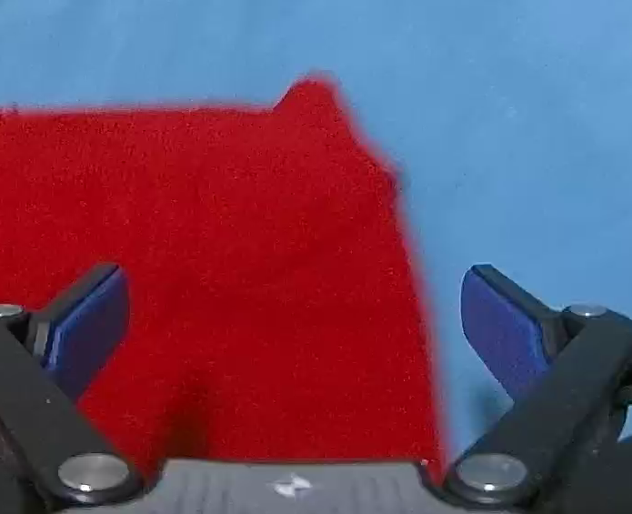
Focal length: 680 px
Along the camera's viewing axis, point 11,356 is 8.3 cm out.
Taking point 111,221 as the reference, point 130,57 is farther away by 9.2 cm.
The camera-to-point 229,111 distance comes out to 28.0 cm.
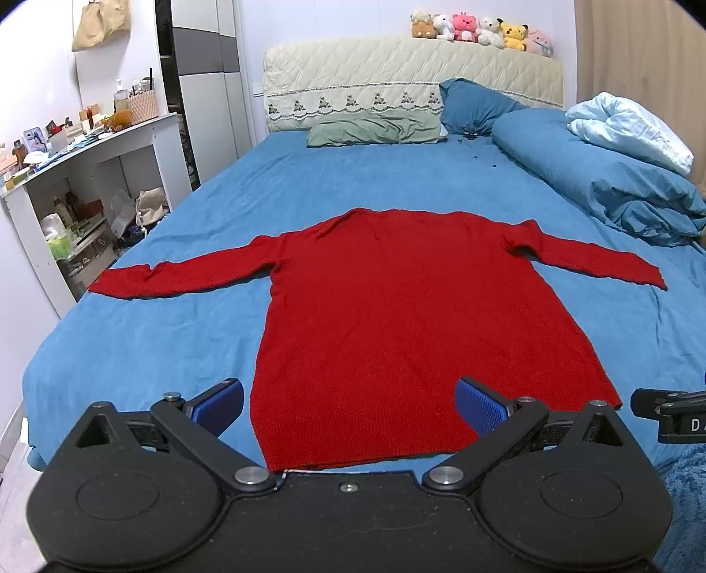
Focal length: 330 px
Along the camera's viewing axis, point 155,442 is 8.3 cm out.
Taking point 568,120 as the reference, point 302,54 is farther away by 57.3 cm.
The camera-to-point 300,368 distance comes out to 30.4 cm.
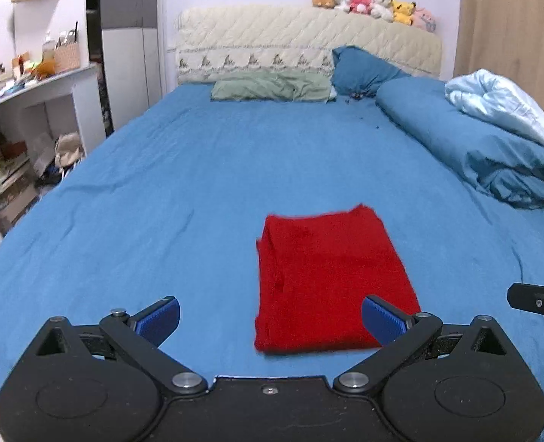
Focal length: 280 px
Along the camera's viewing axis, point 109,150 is 74.3 cm out.
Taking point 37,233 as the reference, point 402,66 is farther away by 102.2 cm.
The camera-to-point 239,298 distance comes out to 35.9 cm.
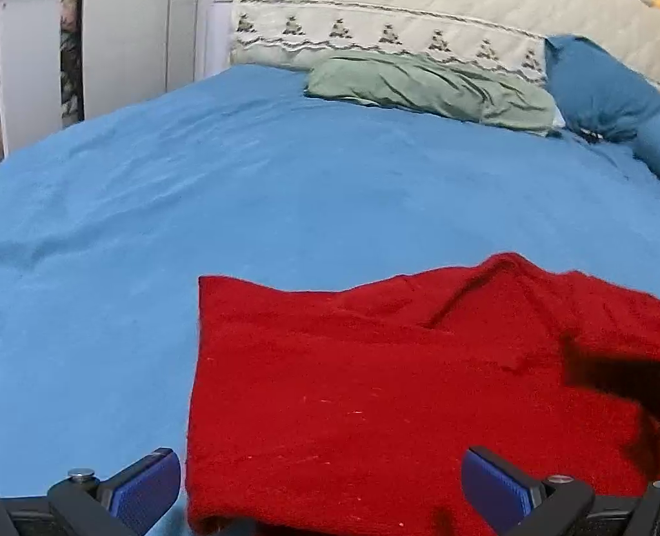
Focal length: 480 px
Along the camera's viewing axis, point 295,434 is 17.9 cm out.
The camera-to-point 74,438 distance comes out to 16.8 cm.
